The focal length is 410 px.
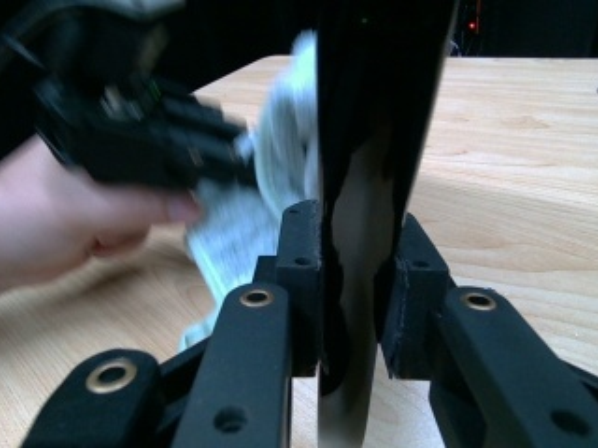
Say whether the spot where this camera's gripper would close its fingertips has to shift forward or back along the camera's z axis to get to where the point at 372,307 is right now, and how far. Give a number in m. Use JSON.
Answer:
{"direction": "back", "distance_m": 0.031}

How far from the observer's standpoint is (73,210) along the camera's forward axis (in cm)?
20.8

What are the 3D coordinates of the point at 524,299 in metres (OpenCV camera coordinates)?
(0.116, 0.039, 0.204)

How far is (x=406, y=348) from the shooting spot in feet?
0.263

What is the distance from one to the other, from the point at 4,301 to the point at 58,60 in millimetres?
204

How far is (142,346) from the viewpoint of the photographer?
0.775 feet

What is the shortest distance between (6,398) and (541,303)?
0.290 m

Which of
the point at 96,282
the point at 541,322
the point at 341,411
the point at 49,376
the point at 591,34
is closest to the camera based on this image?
the point at 341,411

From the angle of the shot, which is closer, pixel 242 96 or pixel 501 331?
pixel 501 331

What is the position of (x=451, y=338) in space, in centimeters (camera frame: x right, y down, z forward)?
(2.6, 1.9, 6.8)

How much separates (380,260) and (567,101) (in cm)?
38.9

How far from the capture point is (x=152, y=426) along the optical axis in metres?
0.056

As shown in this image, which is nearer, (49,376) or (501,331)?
(501,331)

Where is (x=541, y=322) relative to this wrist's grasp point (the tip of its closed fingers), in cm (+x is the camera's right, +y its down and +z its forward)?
(10.5, 4.1, 8.0)

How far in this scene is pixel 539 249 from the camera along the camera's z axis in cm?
22.9

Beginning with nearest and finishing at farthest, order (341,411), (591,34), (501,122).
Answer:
(341,411)
(501,122)
(591,34)

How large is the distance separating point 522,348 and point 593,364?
0.494 ft

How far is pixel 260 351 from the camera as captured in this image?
60 millimetres

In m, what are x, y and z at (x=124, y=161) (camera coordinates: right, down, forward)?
(-0.083, -0.030, 0.196)

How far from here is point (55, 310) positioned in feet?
0.918

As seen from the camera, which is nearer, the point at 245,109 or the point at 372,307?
the point at 372,307

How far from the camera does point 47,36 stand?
180mm

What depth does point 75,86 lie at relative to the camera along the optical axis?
0.194 metres

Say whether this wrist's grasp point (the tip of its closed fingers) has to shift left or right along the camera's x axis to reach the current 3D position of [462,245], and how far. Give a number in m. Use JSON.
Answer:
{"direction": "right", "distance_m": 0.088}

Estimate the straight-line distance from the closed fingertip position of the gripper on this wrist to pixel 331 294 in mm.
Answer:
33

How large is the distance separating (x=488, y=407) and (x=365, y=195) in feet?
0.116

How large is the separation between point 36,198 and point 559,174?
12.79 inches
